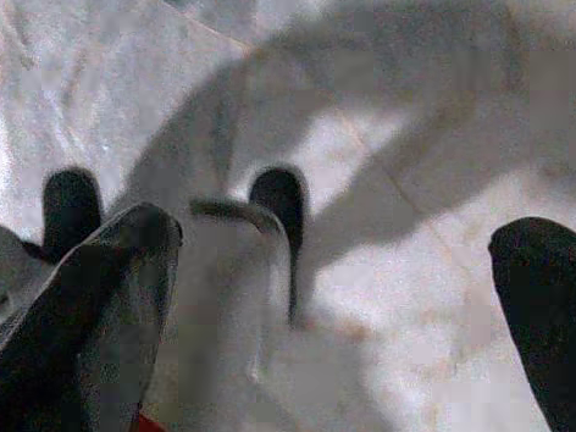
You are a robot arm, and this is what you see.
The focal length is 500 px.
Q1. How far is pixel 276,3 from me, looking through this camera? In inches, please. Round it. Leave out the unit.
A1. 23

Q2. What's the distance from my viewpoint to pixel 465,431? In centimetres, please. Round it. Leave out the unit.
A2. 62

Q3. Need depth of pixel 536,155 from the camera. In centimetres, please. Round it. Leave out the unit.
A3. 59

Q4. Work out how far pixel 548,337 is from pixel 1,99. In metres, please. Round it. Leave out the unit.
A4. 0.69

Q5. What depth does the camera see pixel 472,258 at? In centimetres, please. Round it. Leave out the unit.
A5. 61

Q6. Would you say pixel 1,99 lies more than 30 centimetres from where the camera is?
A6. yes

